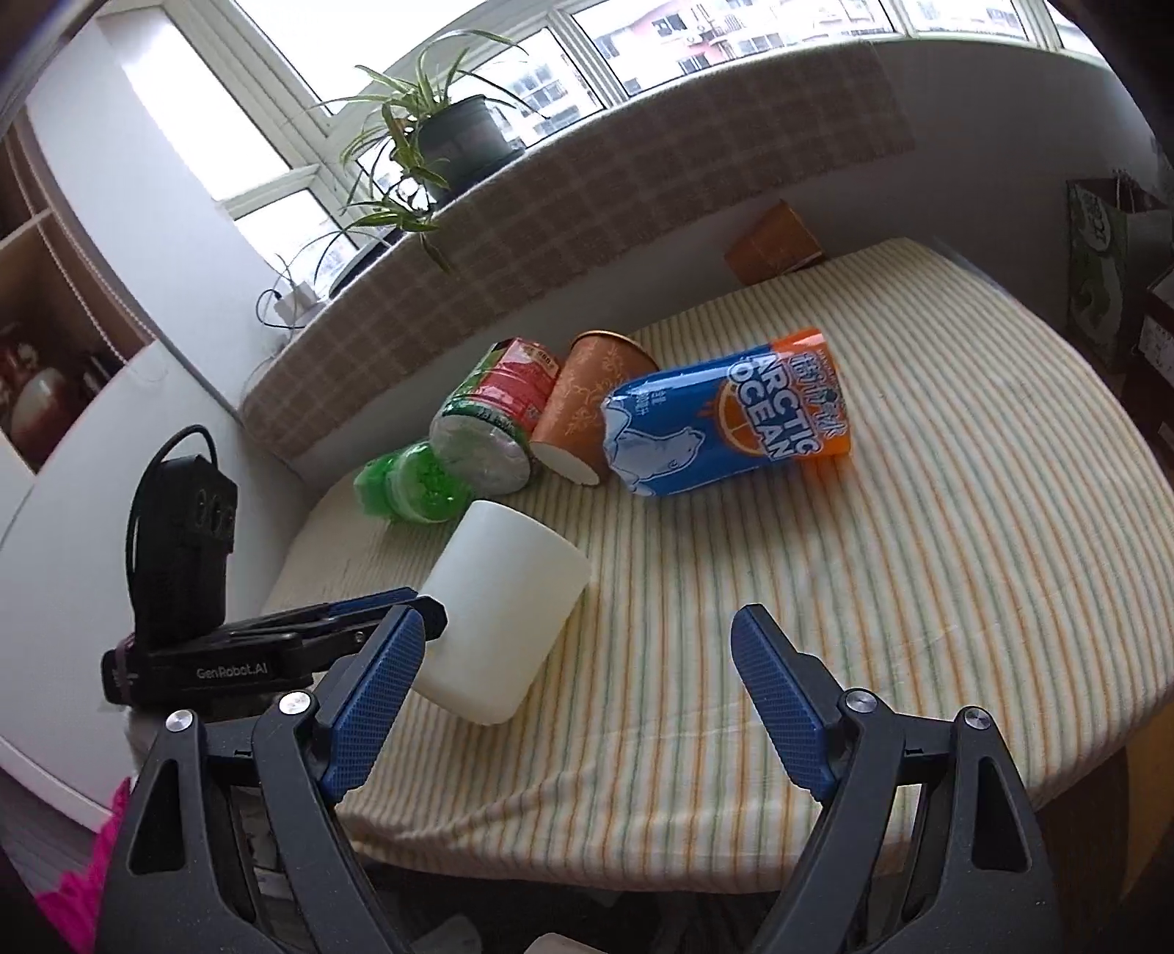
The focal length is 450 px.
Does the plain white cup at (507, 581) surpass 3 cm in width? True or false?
true

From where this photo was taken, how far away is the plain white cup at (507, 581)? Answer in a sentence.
The camera sees the plain white cup at (507, 581) at a depth of 19.8 cm.

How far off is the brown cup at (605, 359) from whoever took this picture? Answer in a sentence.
The distance from the camera to the brown cup at (605, 359) is 27.2 cm.

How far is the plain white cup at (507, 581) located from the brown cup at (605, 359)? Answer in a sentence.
In the real scene, the plain white cup at (507, 581) and the brown cup at (605, 359) are separated by 15.1 cm, point to point.

